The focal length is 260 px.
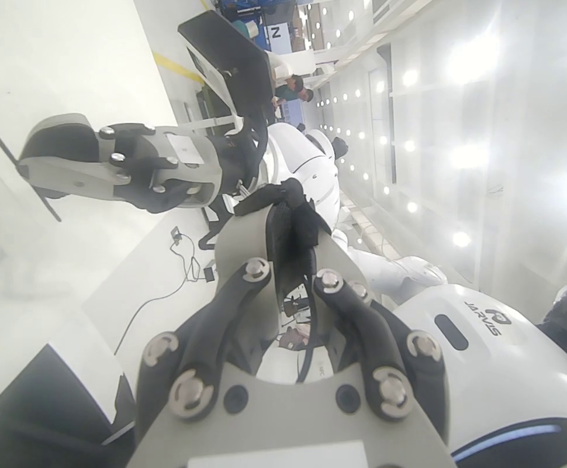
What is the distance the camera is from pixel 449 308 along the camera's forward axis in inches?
17.78

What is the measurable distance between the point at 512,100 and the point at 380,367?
5548 millimetres

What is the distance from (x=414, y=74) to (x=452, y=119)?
56.61 inches

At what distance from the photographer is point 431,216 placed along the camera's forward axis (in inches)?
222.99

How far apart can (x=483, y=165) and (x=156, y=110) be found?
17.906 ft

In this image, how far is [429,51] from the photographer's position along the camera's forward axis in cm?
479.8

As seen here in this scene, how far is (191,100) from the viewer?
2792 millimetres

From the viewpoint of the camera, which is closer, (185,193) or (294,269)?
(294,269)

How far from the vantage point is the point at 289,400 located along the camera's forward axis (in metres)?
0.064

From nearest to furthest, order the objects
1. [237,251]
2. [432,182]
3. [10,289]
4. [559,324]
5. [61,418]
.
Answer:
[237,251]
[10,289]
[559,324]
[61,418]
[432,182]

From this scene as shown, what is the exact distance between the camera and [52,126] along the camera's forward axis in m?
0.176

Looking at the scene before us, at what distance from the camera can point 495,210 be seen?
4.330 m

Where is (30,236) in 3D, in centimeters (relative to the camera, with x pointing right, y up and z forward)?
(-25.7, 0.0, 28.5)

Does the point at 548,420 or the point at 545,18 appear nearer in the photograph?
the point at 548,420

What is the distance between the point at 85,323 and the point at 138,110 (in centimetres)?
56.3

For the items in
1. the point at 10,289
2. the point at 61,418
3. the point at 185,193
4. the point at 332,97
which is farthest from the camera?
the point at 332,97

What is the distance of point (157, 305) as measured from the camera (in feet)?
5.397

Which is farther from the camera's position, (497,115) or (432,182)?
(432,182)

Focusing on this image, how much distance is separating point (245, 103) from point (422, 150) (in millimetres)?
6438

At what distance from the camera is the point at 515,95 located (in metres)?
3.665

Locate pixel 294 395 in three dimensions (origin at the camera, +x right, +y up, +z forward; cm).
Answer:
(0.3, -3.7, 6.5)

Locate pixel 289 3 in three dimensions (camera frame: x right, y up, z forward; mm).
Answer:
(125, 4608, 4833)

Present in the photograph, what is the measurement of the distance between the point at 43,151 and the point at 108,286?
133.7 centimetres
